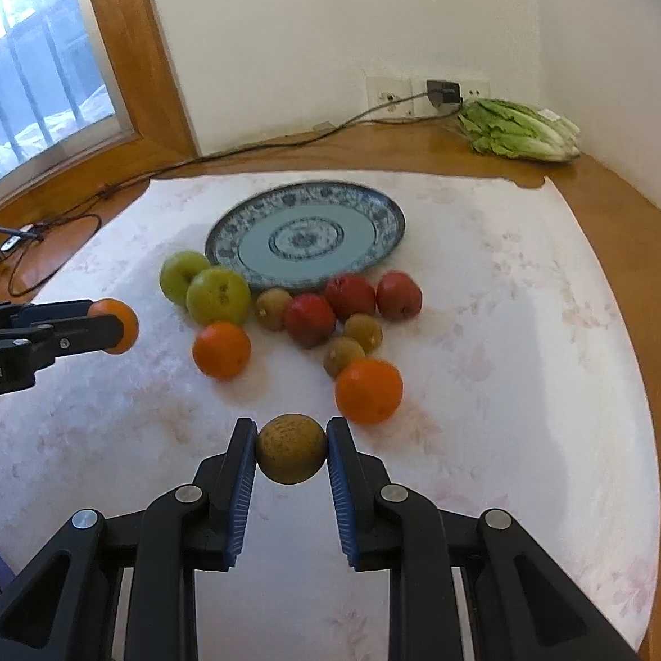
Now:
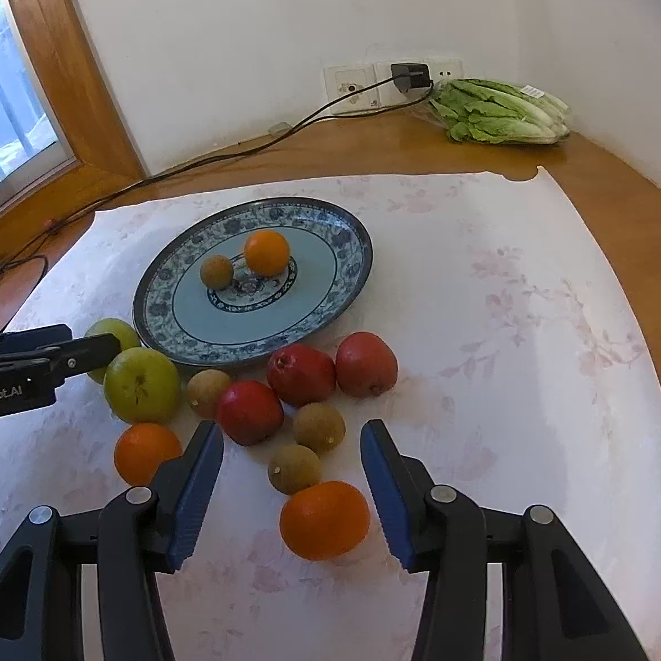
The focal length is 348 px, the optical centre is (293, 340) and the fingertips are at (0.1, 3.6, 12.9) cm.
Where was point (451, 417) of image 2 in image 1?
[461, 339]
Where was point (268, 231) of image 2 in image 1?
[319, 206]
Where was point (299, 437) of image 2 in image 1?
[350, 334]
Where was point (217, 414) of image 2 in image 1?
[284, 320]
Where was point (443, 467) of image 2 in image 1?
[455, 370]
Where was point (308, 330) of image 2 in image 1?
[353, 272]
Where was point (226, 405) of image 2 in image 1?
[292, 310]
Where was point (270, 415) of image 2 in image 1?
[327, 319]
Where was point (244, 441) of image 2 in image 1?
[306, 343]
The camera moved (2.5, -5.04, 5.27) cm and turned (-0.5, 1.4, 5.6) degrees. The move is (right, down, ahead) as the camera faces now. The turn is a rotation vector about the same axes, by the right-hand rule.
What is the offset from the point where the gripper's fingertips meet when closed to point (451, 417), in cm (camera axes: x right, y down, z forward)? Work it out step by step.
Same point in image 1: (461, 339)
Lens distortion: too large to triangulate
Depth by eye ≈ 15.4 cm
Right of the camera ≈ 7.7 cm
Down from the camera ≈ 3.8 cm
From the fingertips = (right, down, depth) − fingertips = (7.7, 3.8, 15.4) − (0.1, 3.6, 12.9) = (7.6, 0.2, 2.5) cm
Between the fingers? no
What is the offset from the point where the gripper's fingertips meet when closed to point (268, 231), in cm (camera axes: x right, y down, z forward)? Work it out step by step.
Same point in image 1: (319, 206)
Lens distortion: too large to triangulate
Depth by eye ≈ 23.0 cm
Right of the camera ≈ -1.7 cm
Down from the camera ≈ -7.4 cm
From the fingertips = (right, down, depth) − fingertips = (-1.7, -7.4, 23.0) − (0.1, 3.6, 12.9) = (-1.8, -11.0, 10.1) cm
Between the fingers? no
